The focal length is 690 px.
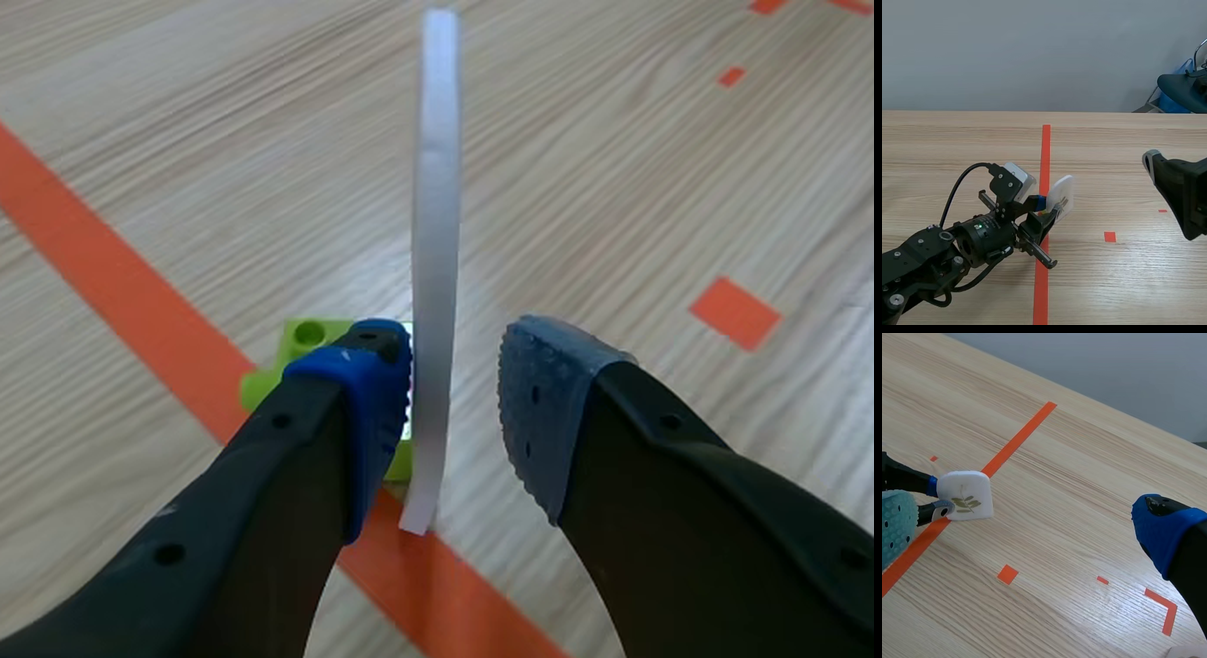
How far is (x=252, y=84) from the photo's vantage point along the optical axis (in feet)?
0.805

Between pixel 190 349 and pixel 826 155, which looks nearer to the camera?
pixel 190 349

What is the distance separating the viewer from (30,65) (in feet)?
0.804

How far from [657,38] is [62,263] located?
240 mm

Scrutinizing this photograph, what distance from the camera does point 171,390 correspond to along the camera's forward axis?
168 mm

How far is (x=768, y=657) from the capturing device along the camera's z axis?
7.9 centimetres

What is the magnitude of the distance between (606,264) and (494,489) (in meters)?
0.080

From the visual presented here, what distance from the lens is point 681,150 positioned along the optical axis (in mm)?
238

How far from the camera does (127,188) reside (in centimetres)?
21.0

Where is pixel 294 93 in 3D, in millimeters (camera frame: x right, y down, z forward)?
(-52, -85, 244)

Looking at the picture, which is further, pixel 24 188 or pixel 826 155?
pixel 826 155

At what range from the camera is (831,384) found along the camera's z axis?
0.182m

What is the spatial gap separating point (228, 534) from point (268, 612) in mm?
16

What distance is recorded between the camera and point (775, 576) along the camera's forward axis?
0.253ft

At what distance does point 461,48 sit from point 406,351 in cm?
17.8

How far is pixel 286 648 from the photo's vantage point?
0.094m

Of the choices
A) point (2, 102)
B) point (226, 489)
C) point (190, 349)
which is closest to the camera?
point (226, 489)

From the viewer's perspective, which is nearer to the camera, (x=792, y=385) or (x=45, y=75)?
(x=792, y=385)

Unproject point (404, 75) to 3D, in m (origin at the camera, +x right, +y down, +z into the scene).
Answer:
(-0.012, -0.094, 0.254)

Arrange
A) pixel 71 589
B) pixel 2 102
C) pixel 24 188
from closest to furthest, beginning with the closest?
1. pixel 71 589
2. pixel 24 188
3. pixel 2 102

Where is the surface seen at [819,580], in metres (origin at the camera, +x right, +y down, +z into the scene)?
(0.039, 0.026, 0.072)

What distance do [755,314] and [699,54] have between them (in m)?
0.133
